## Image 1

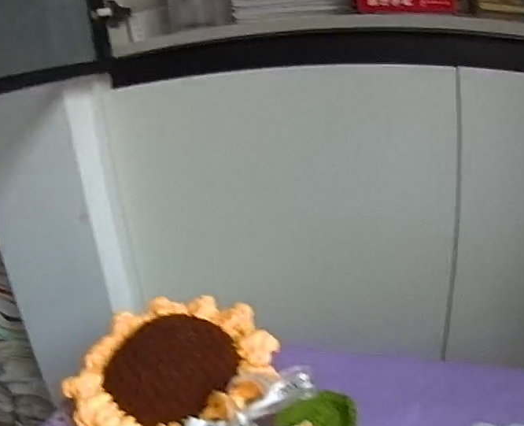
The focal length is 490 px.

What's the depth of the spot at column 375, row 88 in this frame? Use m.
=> 0.613
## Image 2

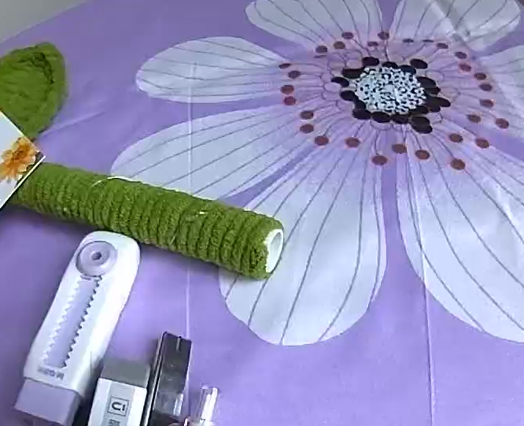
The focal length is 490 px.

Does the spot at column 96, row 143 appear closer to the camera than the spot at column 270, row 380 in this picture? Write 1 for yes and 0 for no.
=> 0
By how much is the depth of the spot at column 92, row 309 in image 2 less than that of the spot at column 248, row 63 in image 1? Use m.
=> 0.511
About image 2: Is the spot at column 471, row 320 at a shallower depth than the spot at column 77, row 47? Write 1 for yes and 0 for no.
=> 1
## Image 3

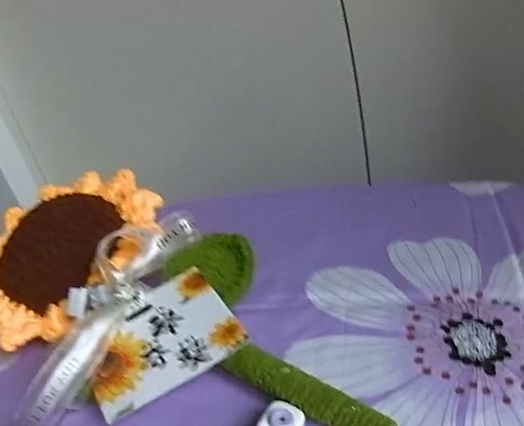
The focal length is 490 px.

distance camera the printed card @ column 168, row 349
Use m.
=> 0.308
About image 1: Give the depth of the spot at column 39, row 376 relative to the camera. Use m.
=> 0.996
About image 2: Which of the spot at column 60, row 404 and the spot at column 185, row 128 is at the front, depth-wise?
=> spot at column 60, row 404
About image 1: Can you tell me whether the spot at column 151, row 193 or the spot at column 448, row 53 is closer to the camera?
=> spot at column 448, row 53
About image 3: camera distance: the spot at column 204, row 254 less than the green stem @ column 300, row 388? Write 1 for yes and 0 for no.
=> 0
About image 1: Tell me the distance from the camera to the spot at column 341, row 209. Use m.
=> 0.678
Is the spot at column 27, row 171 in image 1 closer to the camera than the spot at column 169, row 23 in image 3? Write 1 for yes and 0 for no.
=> 0
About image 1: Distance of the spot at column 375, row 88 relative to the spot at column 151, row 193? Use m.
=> 0.374
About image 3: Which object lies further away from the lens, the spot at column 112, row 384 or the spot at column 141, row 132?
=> spot at column 141, row 132
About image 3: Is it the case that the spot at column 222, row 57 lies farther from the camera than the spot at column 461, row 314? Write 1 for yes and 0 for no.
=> 1
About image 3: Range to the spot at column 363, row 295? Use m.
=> 0.356
